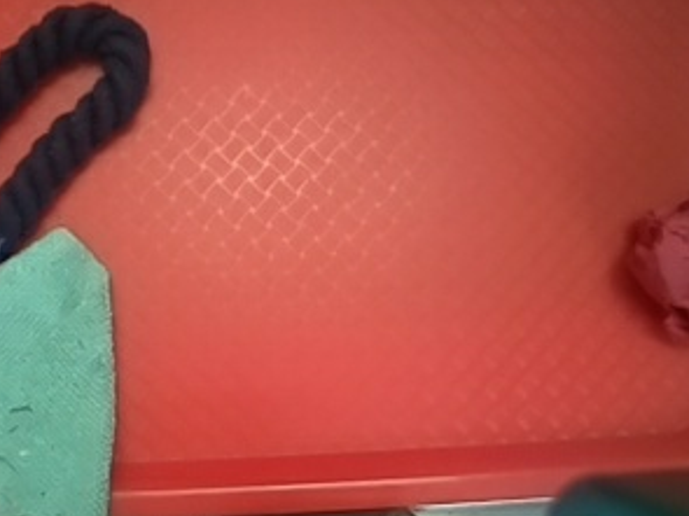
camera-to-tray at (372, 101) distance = 32 centimeters
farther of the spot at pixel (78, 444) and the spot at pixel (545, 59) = the spot at pixel (545, 59)
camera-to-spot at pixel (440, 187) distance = 32 centimeters
